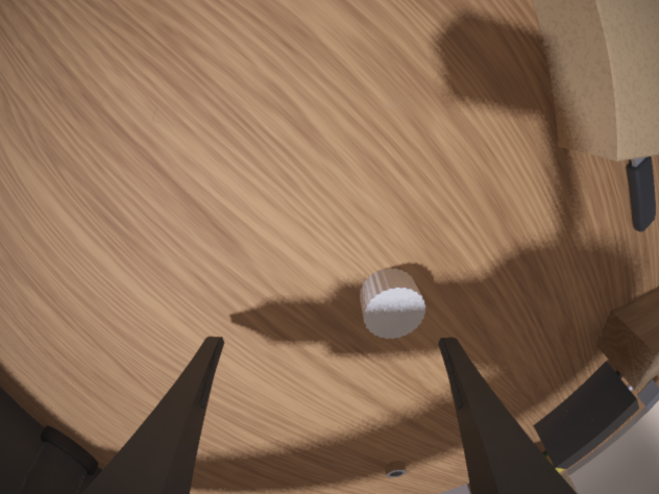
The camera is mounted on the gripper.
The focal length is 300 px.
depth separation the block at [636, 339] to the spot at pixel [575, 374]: 2.0 inches
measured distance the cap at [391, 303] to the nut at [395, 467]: 6.7 inches
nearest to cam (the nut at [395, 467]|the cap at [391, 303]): the cap
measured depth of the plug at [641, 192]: 3.7 inches
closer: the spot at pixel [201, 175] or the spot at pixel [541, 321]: the spot at pixel [201, 175]
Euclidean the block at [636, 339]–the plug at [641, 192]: 3.6 inches
